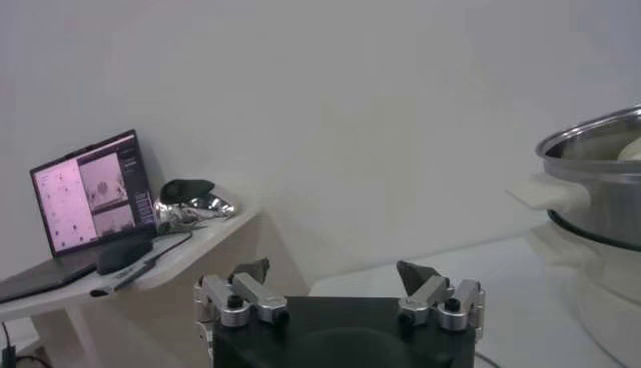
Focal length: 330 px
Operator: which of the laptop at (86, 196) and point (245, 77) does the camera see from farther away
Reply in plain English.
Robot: Between the laptop at (86, 196) and point (245, 77), the greater distance from the camera belongs to the laptop at (86, 196).
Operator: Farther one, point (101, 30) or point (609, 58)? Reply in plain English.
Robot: Of point (101, 30) and point (609, 58), the one sitting further away is point (101, 30).
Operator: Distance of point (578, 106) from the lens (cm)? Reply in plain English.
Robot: The z-distance from the camera to point (578, 106) is 59.2 cm.
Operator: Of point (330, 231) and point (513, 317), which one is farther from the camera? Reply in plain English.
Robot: When point (513, 317) and point (330, 231) are compared by camera distance, the farther is point (330, 231).
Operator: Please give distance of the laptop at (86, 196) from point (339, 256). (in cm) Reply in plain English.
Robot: The direct distance between the laptop at (86, 196) and point (339, 256) works out to 67.9 cm.
